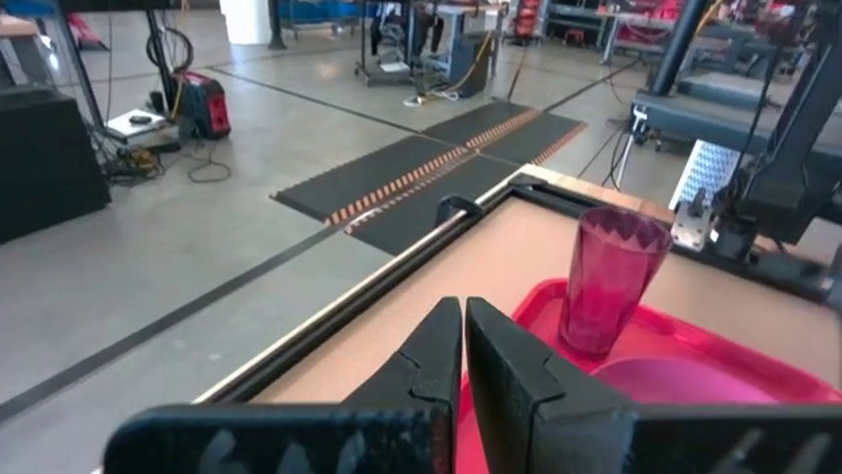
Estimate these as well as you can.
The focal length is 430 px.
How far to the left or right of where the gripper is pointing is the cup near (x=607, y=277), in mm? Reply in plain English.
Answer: The left/right displacement of the cup near (x=607, y=277) relative to the tool tip is 166 millimeters to the right.
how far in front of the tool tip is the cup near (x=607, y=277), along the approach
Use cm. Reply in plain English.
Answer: Only counting the approach direction, the cup near (x=607, y=277) is forward of the fingertip plane by 28.2 centimeters.
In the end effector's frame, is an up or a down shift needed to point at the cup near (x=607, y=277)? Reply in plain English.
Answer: For pointing at the cup near (x=607, y=277), the required vertical shift in the tool frame is down.
